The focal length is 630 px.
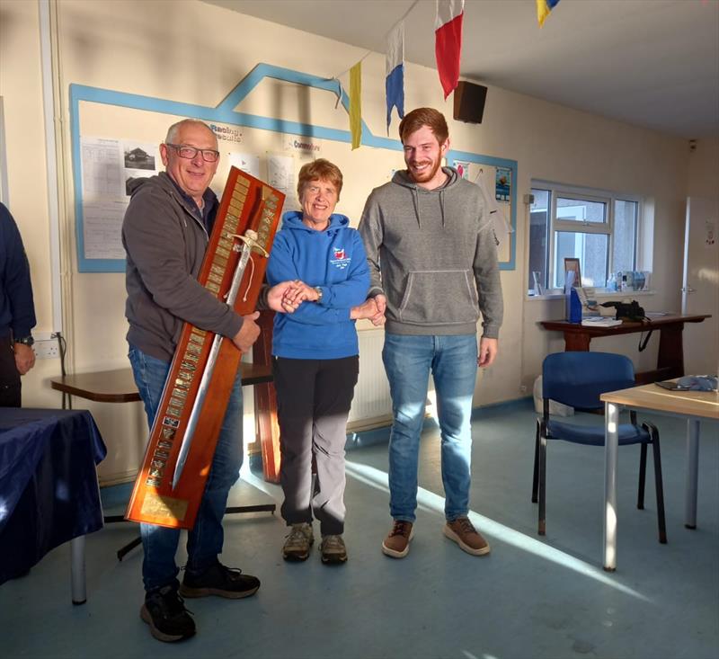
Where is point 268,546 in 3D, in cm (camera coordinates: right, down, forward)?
(-37, 88, 254)

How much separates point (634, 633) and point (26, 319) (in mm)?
2362

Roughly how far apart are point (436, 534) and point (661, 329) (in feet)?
14.2

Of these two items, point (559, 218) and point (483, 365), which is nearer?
point (483, 365)

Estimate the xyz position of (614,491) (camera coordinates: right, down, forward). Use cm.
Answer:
(92, 59, 227)

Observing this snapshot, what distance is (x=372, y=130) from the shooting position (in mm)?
4086

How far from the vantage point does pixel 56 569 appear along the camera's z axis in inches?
91.7

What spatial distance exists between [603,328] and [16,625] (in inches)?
170

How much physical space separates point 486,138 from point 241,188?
3306 mm

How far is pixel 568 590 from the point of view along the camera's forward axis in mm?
2162

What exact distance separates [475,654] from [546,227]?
439 centimetres

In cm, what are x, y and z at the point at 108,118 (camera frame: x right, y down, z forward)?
(-119, -100, 297)

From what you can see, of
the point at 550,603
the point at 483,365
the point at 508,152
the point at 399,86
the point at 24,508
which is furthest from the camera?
the point at 508,152

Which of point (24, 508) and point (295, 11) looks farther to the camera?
point (295, 11)

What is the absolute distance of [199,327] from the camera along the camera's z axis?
71.3 inches

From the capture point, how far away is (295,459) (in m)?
2.28

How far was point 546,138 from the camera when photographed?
530 centimetres

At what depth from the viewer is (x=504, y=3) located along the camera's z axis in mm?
3344

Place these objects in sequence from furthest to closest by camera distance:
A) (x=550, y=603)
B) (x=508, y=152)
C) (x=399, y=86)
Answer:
(x=508, y=152), (x=399, y=86), (x=550, y=603)

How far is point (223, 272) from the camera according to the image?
1886 mm

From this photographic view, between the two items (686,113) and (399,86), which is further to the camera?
(686,113)

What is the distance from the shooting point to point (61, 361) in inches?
114

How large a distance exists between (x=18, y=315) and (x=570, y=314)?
166 inches
